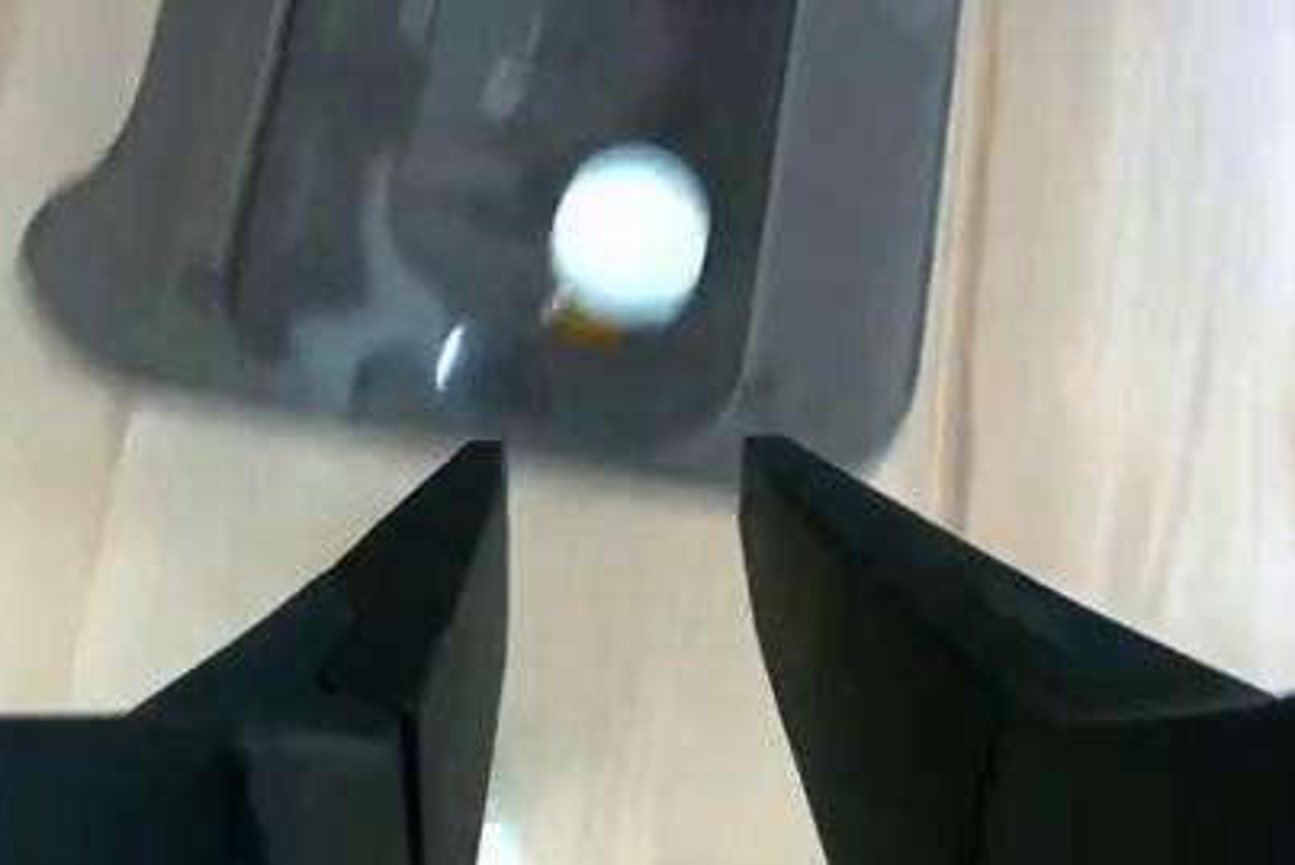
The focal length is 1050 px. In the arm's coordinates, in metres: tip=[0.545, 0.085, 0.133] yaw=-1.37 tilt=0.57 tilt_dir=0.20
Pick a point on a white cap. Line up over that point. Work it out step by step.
White cap: at (634, 207)
Going straight down, the gripper lands at: (596, 516)
Gap right in the image ≈ 0.004 m
Gap up in the image ≈ 0.050 m
Image right, in the arm's axes = (cos(yaw), sin(yaw)) = (cos(-1.37), sin(-1.37)) = (0.199, -0.980)
Image up, in the arm's axes = (-sin(yaw), cos(yaw)) = (0.980, 0.199)
Move = gap right × image right + gap up × image up = 0.004 × (0.199, -0.980) + 0.050 × (0.980, 0.199) = (0.050, 0.006) m
Goal = tip + move = (0.545, 0.085) + (0.050, 0.006) = (0.595, 0.091) m
Distance to move = √(0.050² + 0.006²) = 0.050 m
Lined up already (within 0.02 m)? 0.050 ≥ 0.02, so no
